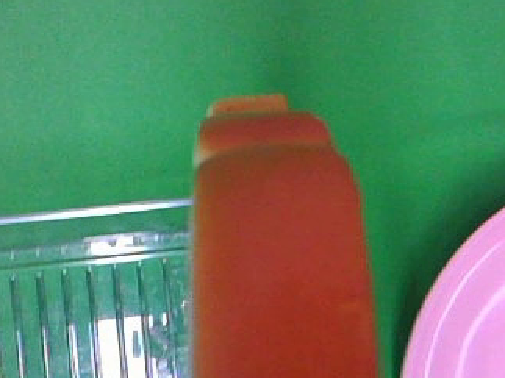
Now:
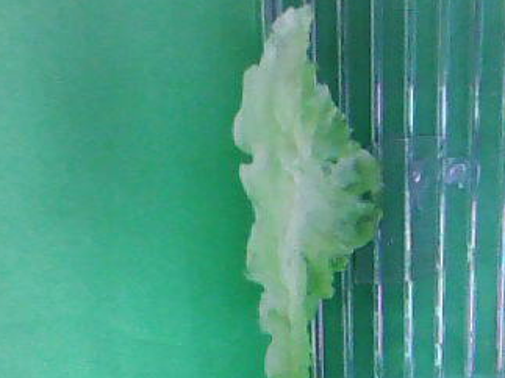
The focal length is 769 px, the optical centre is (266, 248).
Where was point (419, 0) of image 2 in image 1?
[72, 317]
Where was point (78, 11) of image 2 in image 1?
out of view
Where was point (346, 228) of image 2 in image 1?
out of view
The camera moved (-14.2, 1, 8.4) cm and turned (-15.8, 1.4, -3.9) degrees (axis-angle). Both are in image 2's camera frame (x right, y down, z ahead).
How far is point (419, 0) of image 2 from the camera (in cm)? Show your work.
In image 1: (72, 317)
Lens distortion: small
Corrected for the turn = (72, 317) rotated by (15.8, -1.4, 3.9) degrees = (52, 88)
Parallax in x = 52 - 419 = -367 px
Pixels from centre = 52 - 266 = -214 px
Depth = (focal length * move right - pixels from centre * move ahead) / parallax = (769 * (-14.2) - (-214) * 8.4) / (-367) = (-10919.8 - (-1797.6)) / (-367) = -9122.2 / (-367) = 24.9 cm
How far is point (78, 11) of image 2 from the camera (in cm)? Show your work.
In image 1: out of view, so can't triangulate
Depth by eye: about 24.3 cm
